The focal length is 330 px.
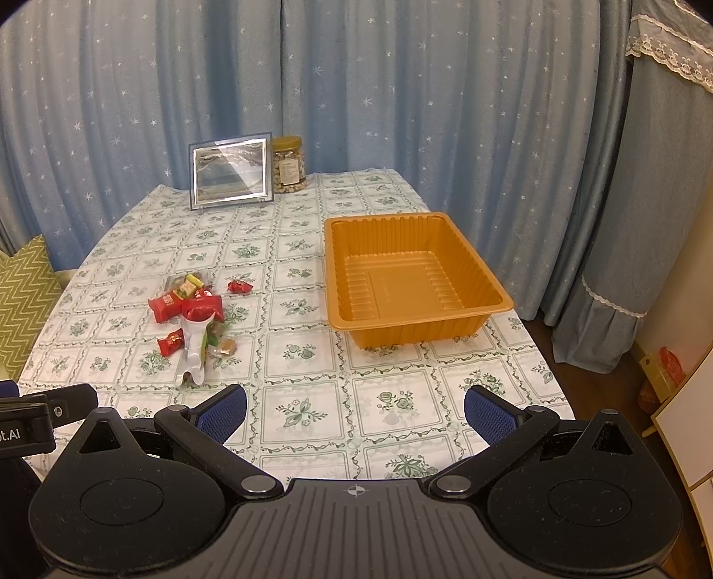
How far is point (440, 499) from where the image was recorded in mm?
54

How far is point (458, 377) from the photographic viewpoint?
36.5 cm

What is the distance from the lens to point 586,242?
3.738ft

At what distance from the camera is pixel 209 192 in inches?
28.65

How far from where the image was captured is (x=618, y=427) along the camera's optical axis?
0.06 meters

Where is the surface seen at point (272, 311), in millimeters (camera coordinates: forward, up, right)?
(461, -4, -116)

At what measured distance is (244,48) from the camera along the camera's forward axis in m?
0.66

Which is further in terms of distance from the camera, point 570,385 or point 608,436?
point 570,385

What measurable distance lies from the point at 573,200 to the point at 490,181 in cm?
43.1

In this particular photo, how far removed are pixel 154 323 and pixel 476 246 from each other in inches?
41.75

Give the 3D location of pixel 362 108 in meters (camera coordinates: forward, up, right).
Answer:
(0.857, 0.592, 0.022)

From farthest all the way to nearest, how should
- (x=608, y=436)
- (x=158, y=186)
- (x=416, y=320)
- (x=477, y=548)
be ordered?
(x=158, y=186), (x=416, y=320), (x=608, y=436), (x=477, y=548)

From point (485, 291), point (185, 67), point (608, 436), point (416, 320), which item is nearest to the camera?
point (608, 436)

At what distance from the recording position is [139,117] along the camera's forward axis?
29.09 inches

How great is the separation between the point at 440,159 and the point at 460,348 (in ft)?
2.84

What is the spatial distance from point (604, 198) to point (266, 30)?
133.3cm

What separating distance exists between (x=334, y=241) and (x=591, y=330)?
1229mm

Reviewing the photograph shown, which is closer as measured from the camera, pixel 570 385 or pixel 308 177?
pixel 308 177

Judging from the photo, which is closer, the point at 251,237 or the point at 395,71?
the point at 251,237

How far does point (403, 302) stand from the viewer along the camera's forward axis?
473 mm

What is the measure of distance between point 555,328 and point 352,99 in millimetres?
1326

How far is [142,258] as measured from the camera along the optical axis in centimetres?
58.7

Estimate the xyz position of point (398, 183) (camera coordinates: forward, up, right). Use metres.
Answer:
(0.849, 0.336, 0.115)
